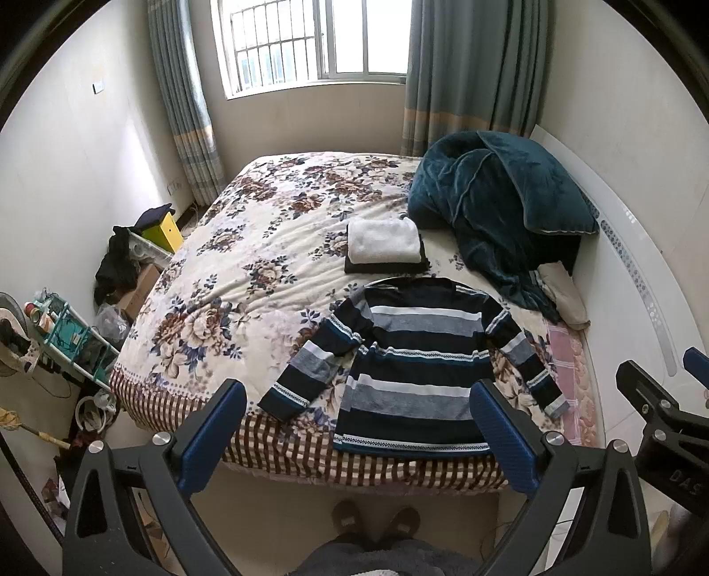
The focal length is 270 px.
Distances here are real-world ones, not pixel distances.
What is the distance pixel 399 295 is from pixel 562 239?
0.76 m

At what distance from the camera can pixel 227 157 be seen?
1846mm

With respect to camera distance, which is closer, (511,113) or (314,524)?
(314,524)

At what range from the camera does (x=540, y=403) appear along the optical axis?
0.65 meters

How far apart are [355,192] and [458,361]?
93.6 cm

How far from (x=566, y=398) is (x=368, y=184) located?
1.29m

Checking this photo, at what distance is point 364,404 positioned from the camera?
678 millimetres

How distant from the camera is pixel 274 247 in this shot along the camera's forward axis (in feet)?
3.44

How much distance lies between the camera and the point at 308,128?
1642 millimetres

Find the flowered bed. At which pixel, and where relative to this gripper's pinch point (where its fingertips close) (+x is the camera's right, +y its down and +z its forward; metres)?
(248, 266), offset (-0.417, -0.172, 0.854)

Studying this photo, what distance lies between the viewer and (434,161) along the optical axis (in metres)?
1.13

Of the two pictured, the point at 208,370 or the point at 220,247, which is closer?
the point at 208,370

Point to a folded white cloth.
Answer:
[383,242]

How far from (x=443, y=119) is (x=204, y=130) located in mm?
1707

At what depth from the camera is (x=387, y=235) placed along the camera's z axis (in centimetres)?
95.7

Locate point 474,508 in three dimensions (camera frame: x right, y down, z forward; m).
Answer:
(0.490, 0.859, 0.808)

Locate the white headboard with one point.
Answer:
(629, 284)

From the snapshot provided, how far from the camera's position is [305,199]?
1258mm

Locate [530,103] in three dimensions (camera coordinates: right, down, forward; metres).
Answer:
(1.101, -1.255, 1.099)

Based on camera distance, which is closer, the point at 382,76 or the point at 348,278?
the point at 348,278
